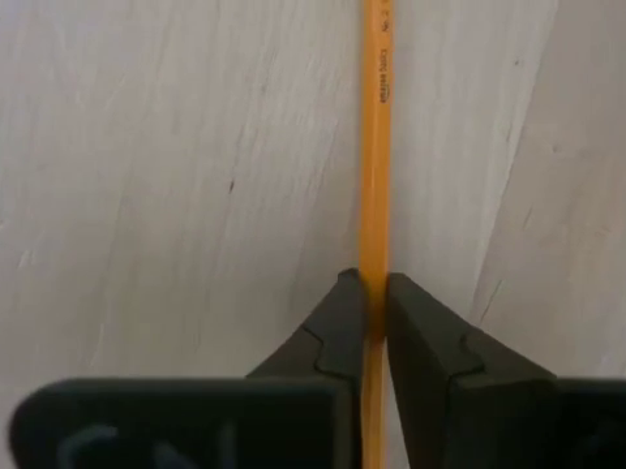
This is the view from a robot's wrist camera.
Where along the depth axis is the orange pencil seen at (374, 143), counting from the camera in cm? -> 9.8 cm
Order pixel (244, 404) and pixel (43, 279) by distance to the camera: which is closest? -> pixel (244, 404)
Does the gap between the lens and pixel (462, 194) exceed 17 cm? True or false? -> false
Is pixel (534, 302) less than 23 cm from the camera? True or false? -> true
Check whether the distance from the camera to pixel (581, 325) is below 20 cm. True or false? -> true
